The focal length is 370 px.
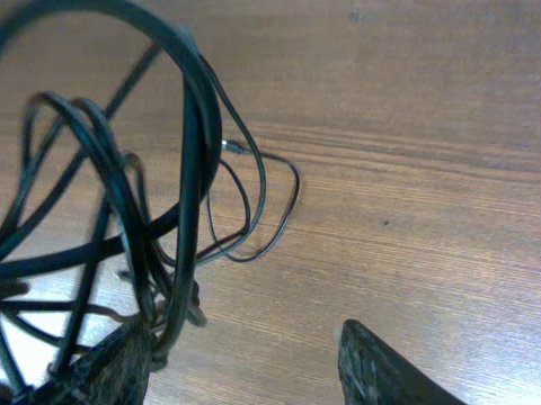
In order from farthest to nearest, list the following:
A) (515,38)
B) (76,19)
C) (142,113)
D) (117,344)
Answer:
(76,19) → (142,113) → (515,38) → (117,344)

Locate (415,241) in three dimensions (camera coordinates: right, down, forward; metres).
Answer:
(0.130, 0.035, 0.337)

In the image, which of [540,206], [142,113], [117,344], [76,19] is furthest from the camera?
[76,19]

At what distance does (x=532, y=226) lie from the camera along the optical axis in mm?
316

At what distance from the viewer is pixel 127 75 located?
1.475 feet

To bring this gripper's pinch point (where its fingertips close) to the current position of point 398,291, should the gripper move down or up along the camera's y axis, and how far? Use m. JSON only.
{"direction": "down", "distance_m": 0.045}

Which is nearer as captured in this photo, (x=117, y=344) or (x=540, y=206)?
(x=117, y=344)

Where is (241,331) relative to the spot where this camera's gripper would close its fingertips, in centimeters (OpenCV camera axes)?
(-2.3, 9.4, 26.9)

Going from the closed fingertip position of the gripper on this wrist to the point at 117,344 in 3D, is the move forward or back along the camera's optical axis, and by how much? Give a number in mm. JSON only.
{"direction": "back", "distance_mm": 22}

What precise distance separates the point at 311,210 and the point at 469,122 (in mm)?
164

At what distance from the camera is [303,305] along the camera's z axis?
353mm

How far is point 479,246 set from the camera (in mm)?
324

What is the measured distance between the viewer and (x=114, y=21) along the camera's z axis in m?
0.470

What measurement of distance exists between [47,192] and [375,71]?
41.6 cm

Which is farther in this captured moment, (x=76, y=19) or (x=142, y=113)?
(x=76, y=19)

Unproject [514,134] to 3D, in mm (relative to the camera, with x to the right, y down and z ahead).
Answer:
(213, -60, 331)

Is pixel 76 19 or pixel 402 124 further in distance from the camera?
pixel 76 19

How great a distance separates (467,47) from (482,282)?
0.711ft

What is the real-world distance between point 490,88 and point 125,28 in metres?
0.425

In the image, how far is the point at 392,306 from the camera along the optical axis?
33.3 centimetres

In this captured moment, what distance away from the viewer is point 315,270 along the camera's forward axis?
1.164 feet

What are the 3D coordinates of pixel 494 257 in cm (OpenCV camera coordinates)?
(18.9, 4.6, 32.0)

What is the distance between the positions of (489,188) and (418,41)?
0.157 m

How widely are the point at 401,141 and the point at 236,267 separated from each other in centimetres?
20.4

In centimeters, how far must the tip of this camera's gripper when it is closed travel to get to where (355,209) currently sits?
27.5

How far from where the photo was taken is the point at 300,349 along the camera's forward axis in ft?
1.139

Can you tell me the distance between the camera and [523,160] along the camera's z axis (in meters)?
0.326
